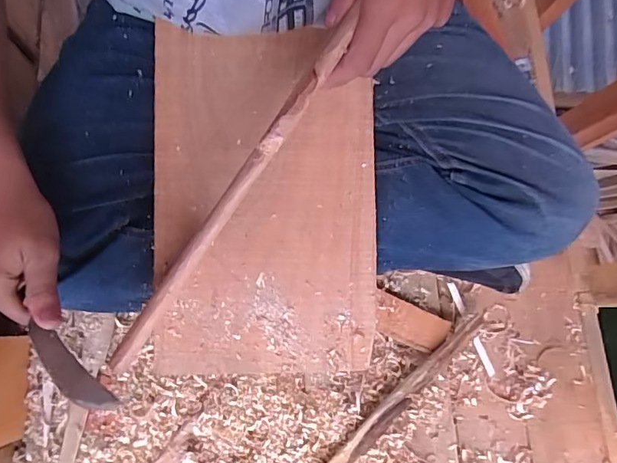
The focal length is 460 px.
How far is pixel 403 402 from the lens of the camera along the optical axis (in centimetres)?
55.5

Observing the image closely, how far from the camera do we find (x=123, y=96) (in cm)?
41.8

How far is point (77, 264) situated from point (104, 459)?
27.6cm

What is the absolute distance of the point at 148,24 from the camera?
44.1 centimetres

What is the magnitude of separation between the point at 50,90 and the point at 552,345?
0.643m

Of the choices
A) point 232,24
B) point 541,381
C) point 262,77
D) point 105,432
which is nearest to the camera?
point 232,24

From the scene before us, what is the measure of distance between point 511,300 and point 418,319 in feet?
0.412

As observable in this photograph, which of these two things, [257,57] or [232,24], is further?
[257,57]

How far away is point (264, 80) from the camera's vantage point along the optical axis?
419 mm

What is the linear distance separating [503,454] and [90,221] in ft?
1.745

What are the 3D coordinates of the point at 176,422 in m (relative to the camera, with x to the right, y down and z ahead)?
(-0.156, 0.226, 0.529)

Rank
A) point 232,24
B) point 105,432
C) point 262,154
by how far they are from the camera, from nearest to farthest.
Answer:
point 262,154 < point 232,24 < point 105,432

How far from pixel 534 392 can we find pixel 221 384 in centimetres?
37.6

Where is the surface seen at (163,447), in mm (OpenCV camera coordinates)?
(-169, 251, 519)

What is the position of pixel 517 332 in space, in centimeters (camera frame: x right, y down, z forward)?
(25.7, 12.5, 59.8)

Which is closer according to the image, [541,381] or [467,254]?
[467,254]

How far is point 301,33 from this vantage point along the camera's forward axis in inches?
16.71

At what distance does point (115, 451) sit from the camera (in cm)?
51.6

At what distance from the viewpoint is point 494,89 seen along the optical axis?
0.436 metres

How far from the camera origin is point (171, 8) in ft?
1.268

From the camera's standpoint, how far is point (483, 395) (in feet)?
1.908

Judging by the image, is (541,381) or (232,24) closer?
(232,24)

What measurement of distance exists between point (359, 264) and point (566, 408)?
1.179ft
